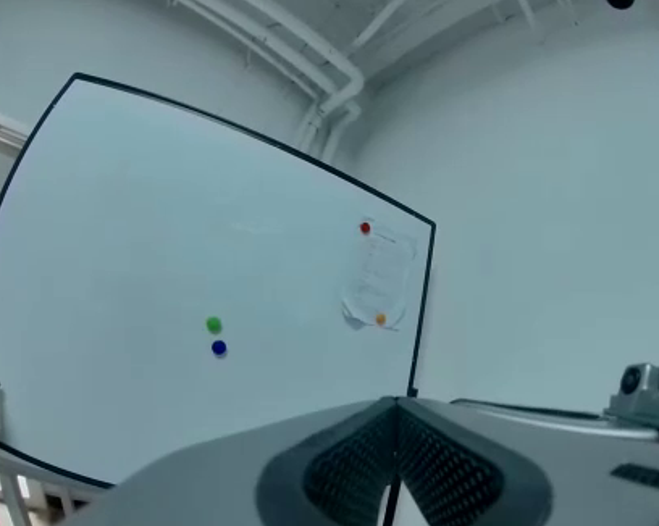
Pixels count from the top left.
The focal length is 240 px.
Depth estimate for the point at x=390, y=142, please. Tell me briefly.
The depth at the point at x=390, y=142 is 154.3 cm.

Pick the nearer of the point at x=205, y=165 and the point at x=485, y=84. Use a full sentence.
In this photo, of the point at x=205, y=165 and the point at x=485, y=84, the one closer to the camera is the point at x=205, y=165.

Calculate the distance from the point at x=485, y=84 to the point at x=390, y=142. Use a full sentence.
Between the point at x=485, y=84 and the point at x=390, y=142, the distance is 70.8 cm.

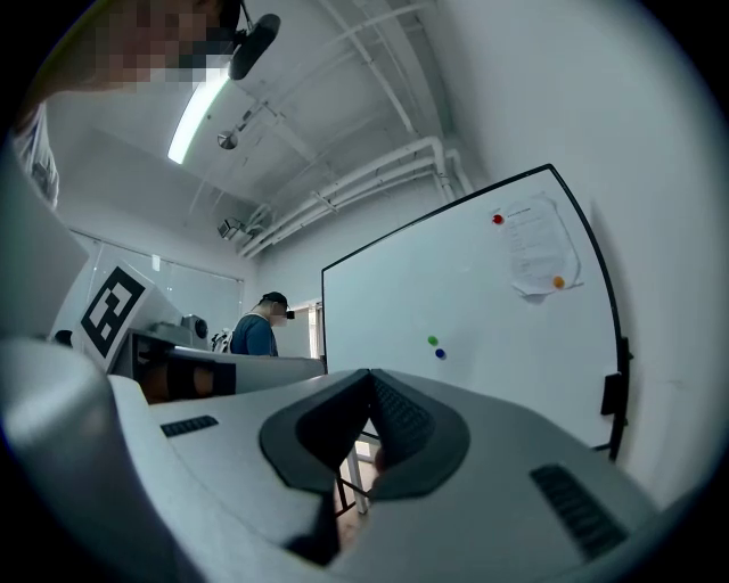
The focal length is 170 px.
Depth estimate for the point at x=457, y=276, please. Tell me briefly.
The depth at the point at x=457, y=276 is 52.5 cm.

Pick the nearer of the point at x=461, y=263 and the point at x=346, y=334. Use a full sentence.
In this photo, of the point at x=461, y=263 and the point at x=346, y=334, the one closer to the camera is the point at x=461, y=263.

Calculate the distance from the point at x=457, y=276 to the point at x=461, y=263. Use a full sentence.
Between the point at x=457, y=276 and the point at x=461, y=263, the distance is 4.4 cm.

